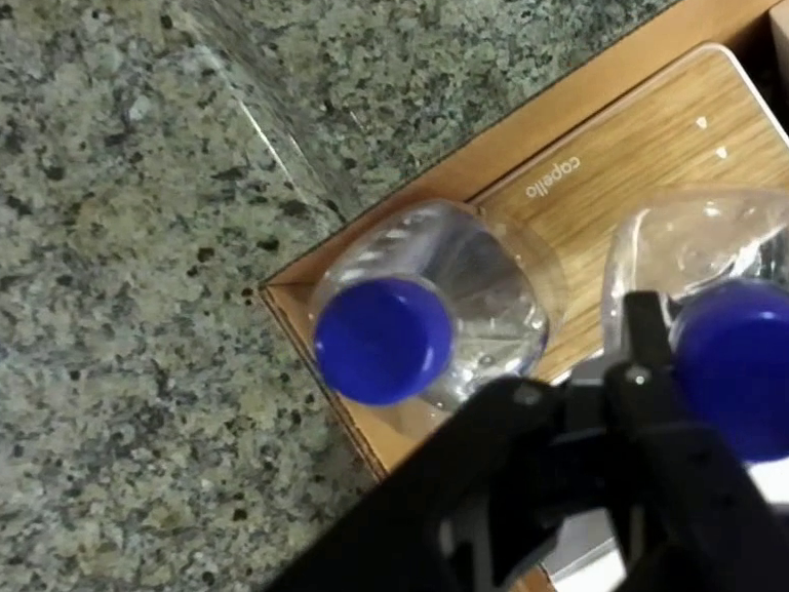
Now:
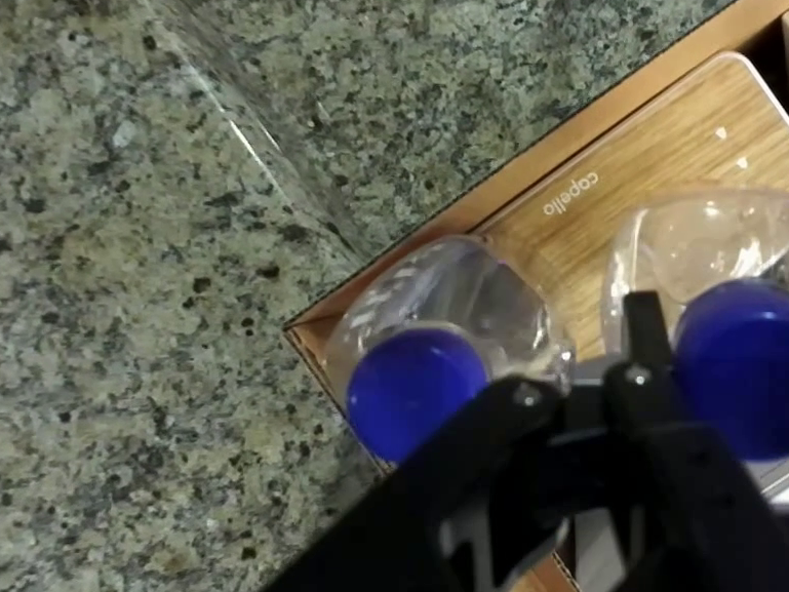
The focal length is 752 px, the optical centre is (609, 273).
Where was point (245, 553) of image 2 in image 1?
[237, 514]
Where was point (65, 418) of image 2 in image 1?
[74, 376]
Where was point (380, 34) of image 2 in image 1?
[392, 23]
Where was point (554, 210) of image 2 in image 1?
[536, 193]
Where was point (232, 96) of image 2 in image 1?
[242, 76]
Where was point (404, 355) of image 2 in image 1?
moved
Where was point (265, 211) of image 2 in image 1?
[267, 186]
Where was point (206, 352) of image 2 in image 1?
[207, 319]
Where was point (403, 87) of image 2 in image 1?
[412, 75]
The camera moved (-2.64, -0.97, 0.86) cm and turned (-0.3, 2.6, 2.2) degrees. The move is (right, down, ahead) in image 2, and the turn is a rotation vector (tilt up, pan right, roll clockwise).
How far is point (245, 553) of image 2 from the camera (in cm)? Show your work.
In image 1: (237, 514)
Lens distortion: small
Corrected for the turn = (237, 514) rotated by (0.3, -2.6, -2.2) degrees = (204, 530)
Shift in x = 204 - 245 = -41 px
Pixels from centre = 204 - 609 = -405 px
Depth = (focal length · move right - pixels from centre · move ahead) / shift = (752 · (-2.64) - (-405) · 0.86) / (-41) = (-1985.28 - (-348.3)) / (-41) = -1636.98 / (-41) = 39.9 cm
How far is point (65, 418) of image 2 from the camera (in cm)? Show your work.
In image 1: (74, 376)
Lens distortion: small
Corrected for the turn = (74, 376) rotated by (0.3, -2.6, -2.2) degrees = (26, 397)
Shift in x = 26 - 65 = -39 px
Pixels from centre = 26 - 609 = -583 px
Depth = (focal length · move right - pixels from centre · move ahead) / shift = (752 · (-2.64) - (-583) · 0.86) / (-39) = (-1985.28 - (-501.38)) / (-39) = -1483.9 / (-39) = 38.0 cm
